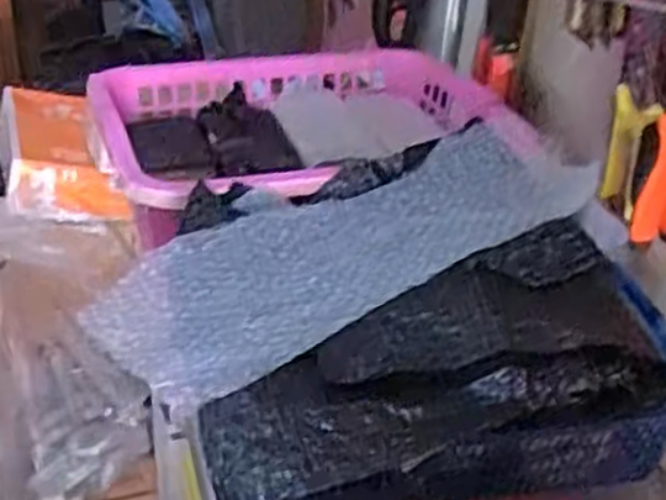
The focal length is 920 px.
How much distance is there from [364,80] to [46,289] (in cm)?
46.5

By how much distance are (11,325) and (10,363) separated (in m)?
0.048

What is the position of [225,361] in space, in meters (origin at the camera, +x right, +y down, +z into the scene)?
(-0.070, 0.072, 0.593)

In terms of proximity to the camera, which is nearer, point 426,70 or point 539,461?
point 539,461

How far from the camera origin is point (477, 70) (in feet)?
3.509

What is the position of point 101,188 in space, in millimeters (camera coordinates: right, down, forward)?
(-267, -71, 1049)

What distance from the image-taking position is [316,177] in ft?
2.652

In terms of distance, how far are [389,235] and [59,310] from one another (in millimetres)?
508

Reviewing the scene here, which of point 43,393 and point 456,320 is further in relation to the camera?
point 43,393

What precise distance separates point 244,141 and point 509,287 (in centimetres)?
43.9

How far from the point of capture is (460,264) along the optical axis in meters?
0.675

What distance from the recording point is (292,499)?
55.2 cm

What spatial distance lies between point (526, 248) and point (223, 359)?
0.252m

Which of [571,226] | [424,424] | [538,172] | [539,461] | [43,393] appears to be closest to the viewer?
[424,424]

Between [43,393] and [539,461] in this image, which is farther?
[43,393]

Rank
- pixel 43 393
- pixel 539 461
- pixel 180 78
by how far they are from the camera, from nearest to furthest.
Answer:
pixel 539 461, pixel 180 78, pixel 43 393

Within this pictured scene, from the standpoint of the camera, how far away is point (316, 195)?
785 mm

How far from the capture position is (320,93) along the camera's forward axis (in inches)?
42.33

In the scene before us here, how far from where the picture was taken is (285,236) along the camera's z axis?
2.364 ft

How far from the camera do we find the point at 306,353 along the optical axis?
1.963ft

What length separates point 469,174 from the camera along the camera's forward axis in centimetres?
80.2

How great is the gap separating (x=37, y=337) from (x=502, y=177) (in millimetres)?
604

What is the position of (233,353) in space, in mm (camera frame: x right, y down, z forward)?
(-65, 68, 600)
